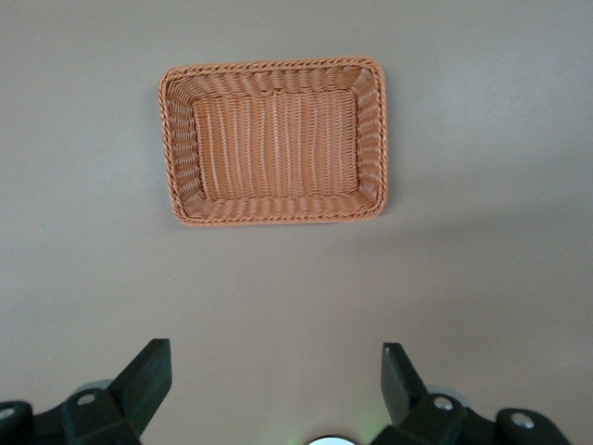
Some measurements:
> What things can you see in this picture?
There is an empty woven basket on a plain grey surface, with two black gripper fingers at the bottom edge.
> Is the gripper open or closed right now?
It's open.
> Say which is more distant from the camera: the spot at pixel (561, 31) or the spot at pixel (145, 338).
the spot at pixel (145, 338)
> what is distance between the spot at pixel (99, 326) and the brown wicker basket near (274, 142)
about 48.3 cm
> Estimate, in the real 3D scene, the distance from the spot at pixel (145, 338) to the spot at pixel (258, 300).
about 23.3 cm
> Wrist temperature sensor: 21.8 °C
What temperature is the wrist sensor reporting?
21.8 °C
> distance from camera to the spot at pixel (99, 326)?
about 68.2 cm
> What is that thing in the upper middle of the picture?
It is a rectangular brown wicker basket.
